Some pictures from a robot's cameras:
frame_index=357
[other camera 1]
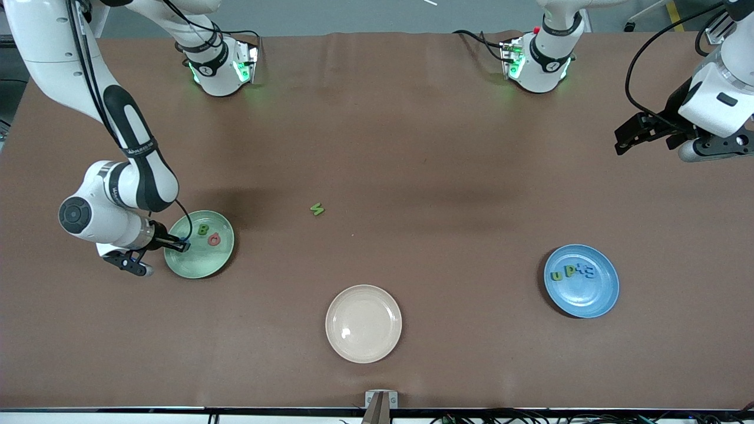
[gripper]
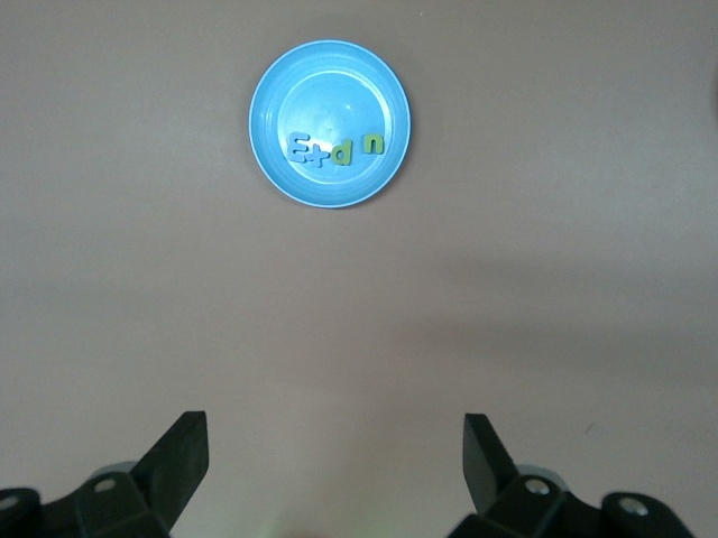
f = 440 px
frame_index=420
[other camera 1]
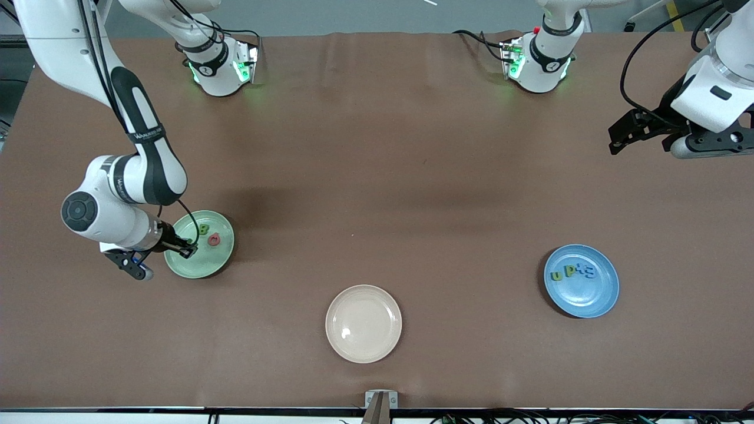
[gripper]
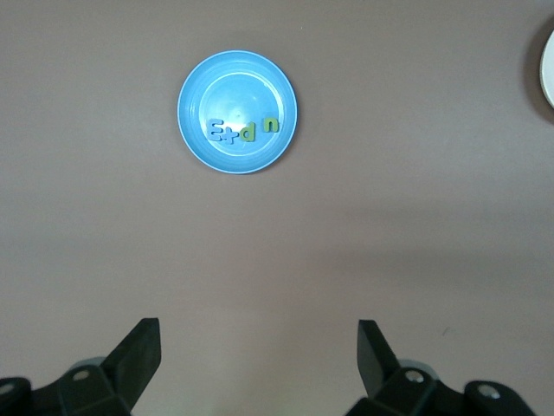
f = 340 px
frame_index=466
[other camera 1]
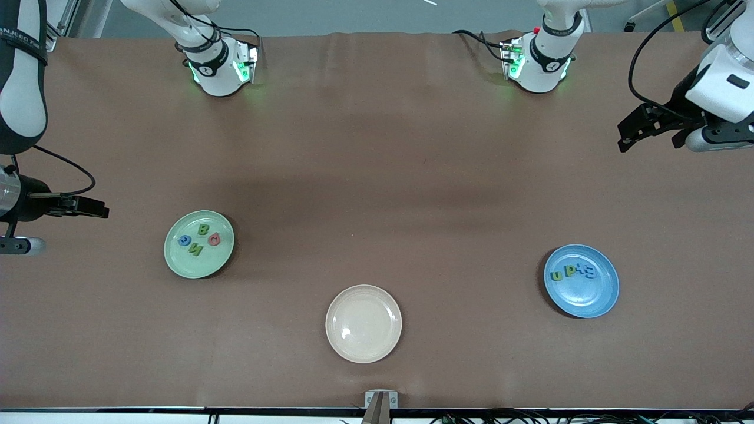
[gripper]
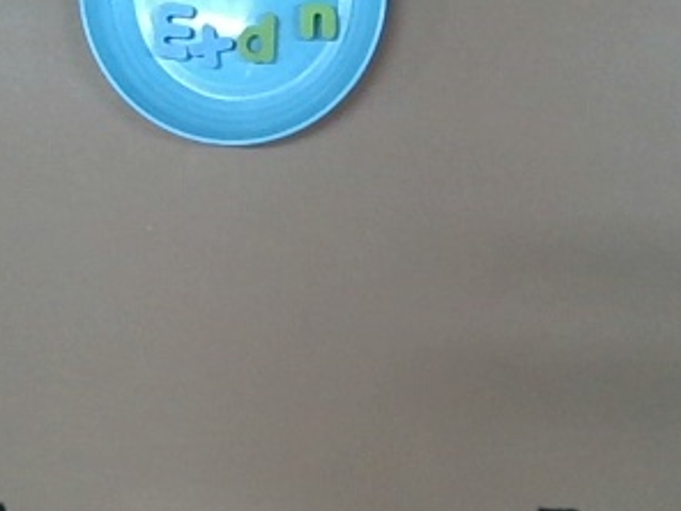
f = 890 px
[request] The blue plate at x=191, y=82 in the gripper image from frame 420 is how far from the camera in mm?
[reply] about 555mm
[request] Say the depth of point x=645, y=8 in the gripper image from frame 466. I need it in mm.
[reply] about 592mm
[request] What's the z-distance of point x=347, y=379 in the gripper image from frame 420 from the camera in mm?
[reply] about 642mm
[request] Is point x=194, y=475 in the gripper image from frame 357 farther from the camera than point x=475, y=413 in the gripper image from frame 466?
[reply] no
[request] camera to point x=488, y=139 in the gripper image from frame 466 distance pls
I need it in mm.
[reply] about 605mm
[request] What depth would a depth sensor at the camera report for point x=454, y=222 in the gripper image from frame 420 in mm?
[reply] about 595mm
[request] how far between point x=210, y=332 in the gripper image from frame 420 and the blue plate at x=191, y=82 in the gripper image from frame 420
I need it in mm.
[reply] about 451mm
